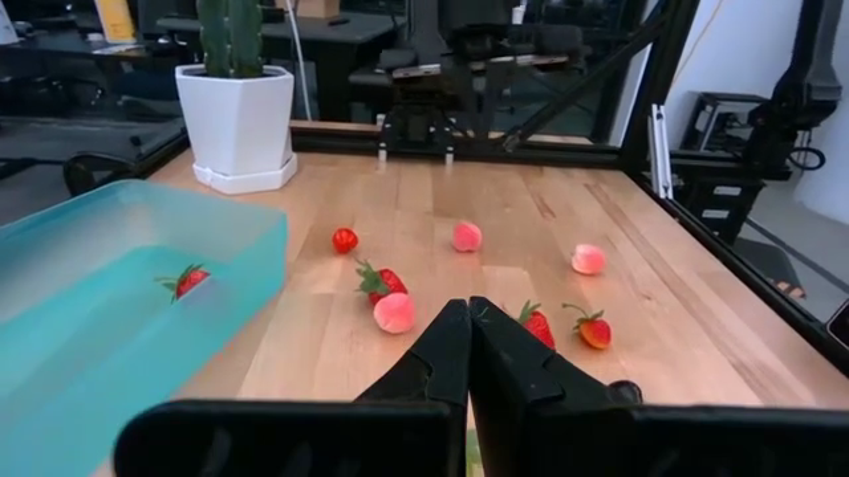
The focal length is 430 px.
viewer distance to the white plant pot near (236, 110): 0.492 meters
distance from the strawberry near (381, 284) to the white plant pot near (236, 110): 0.287 meters
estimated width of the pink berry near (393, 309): 0.032 meters
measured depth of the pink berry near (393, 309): 0.345 meters
